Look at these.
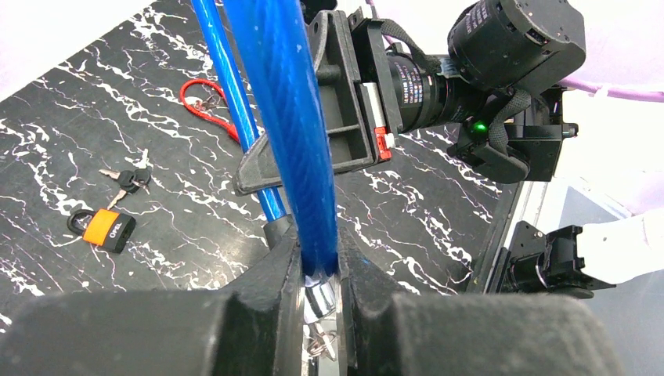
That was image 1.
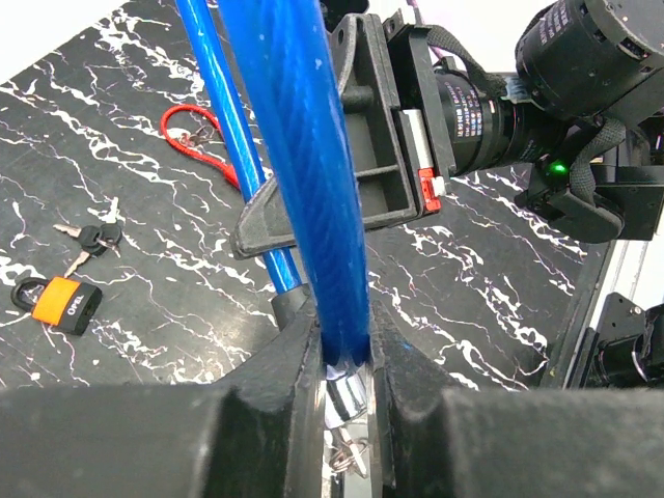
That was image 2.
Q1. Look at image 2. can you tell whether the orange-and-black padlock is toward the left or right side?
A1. left

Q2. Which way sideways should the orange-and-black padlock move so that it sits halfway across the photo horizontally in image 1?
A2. right

